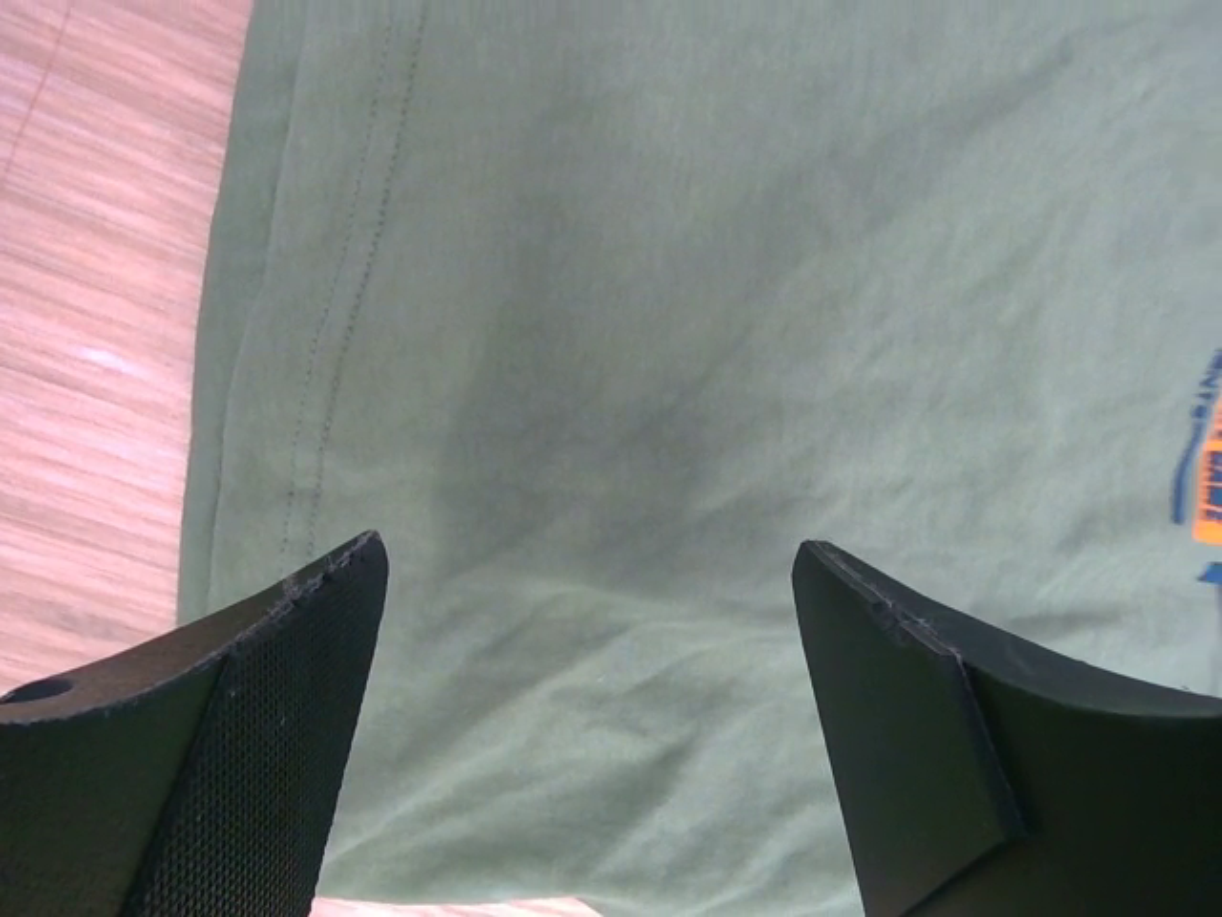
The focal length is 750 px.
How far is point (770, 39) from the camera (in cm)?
16.9
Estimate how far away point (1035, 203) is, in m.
0.185
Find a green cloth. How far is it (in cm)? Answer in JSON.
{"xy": [608, 300], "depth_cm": 17.7}
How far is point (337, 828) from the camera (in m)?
0.195
